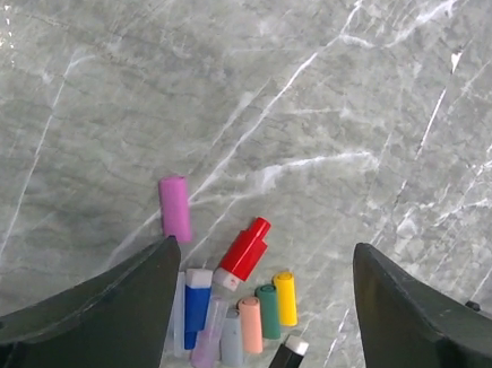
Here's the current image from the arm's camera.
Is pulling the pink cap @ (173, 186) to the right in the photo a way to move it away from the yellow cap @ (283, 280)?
no
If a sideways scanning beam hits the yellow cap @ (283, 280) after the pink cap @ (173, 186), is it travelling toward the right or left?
right
